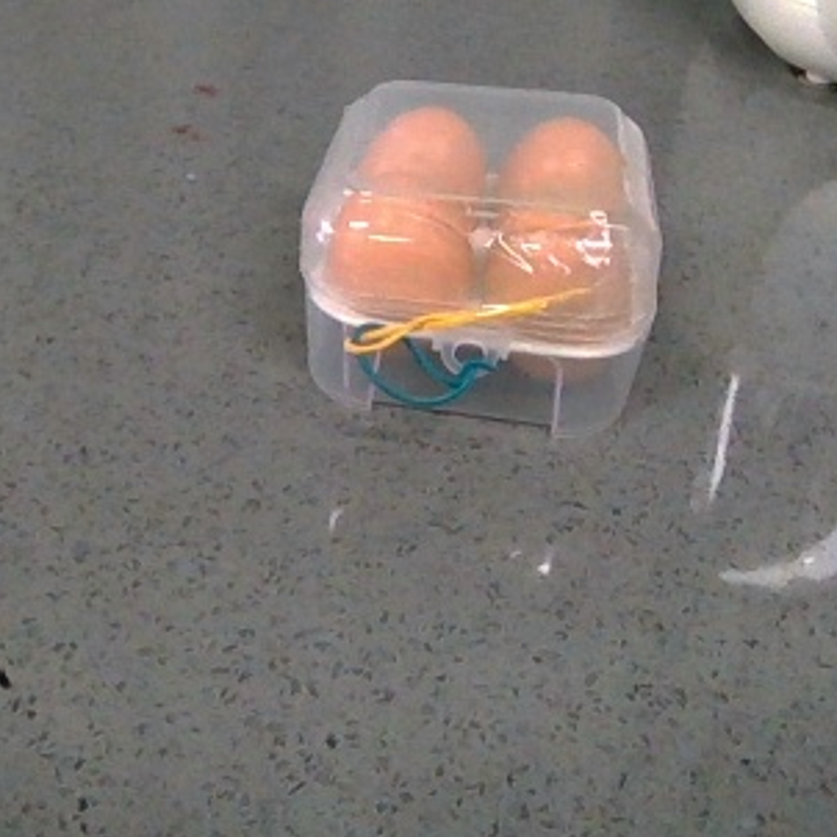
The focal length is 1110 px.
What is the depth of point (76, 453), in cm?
29.6
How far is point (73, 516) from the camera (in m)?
0.276
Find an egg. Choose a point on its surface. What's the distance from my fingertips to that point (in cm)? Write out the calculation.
Where the fingertips would meet: at (438, 515), depth ~ 10.2 cm
Egg: at (394, 253), depth ~ 29.2 cm
Forward = object depth - fingertip depth = 29.2 - 10.2 = 19.0 cm
Right of the fingertips ~ 0.5 cm
Down from the fingertips ~ -2.9 cm
Total distance = sqrt(forward**2 + right**2 + down**2) = sqrt(19.0**2 + 0.5**2 + (-2.9)**2) = 19.2 cm
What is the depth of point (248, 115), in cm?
48.1
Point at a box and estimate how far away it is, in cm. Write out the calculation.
Pixel: (483, 239)
Opposite edges: (303, 243), (657, 273)
Size in the image = sqrt((657 - 303)**2 + (273 - 243)**2) = 355 px
Physical size ~ 9.9 cm
Depth = focal length * physical size / size in the image = 1110 * 9.9 / 355 = 31.0 cm
